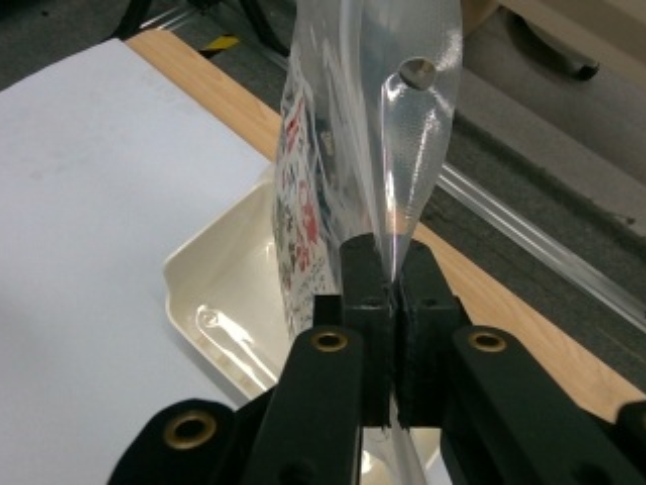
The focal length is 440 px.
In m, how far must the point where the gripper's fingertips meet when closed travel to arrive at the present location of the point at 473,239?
1.171

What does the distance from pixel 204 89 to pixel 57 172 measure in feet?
0.646

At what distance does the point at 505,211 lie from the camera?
1.250 m

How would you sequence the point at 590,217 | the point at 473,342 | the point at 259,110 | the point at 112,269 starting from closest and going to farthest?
the point at 473,342 → the point at 112,269 → the point at 259,110 → the point at 590,217

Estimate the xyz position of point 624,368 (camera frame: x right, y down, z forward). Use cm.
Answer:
(76.6, 32.0, 107.0)

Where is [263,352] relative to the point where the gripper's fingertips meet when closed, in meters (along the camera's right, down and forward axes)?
(-0.066, 0.088, 0.275)

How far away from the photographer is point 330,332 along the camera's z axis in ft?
0.245

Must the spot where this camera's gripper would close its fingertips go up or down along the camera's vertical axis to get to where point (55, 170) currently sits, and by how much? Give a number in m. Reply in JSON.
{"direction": "up", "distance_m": 0.081}

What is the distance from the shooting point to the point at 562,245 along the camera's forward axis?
4.009 feet

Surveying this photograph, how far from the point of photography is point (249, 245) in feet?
1.344

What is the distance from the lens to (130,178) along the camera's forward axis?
1.496 feet

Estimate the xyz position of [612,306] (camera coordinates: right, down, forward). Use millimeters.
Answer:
(782, 172, 1141)

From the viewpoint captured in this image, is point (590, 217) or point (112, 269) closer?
point (112, 269)

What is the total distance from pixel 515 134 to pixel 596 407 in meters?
1.173

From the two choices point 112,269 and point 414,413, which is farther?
point 112,269

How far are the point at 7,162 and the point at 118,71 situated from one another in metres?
0.160

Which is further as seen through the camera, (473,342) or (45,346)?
(45,346)

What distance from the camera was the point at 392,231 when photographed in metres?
0.093

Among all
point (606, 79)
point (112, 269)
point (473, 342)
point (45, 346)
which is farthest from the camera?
point (606, 79)

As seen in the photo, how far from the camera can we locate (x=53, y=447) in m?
0.339

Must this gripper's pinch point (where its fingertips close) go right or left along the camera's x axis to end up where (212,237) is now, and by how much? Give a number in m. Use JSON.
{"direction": "left", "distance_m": 0.100}

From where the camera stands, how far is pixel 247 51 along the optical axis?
148.3 centimetres

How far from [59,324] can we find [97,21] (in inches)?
57.19

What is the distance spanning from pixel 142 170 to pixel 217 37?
1227mm

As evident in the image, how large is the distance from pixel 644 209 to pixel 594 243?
0.251 meters

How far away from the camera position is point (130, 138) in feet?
1.572

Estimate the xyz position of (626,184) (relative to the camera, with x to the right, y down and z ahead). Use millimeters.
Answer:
(974, -185, 1352)
